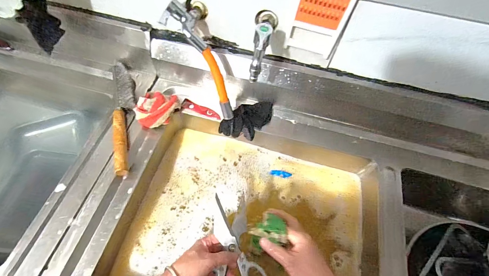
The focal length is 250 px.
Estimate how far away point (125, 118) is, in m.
0.559
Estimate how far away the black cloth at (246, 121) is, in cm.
61.9
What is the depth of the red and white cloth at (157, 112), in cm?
59.0
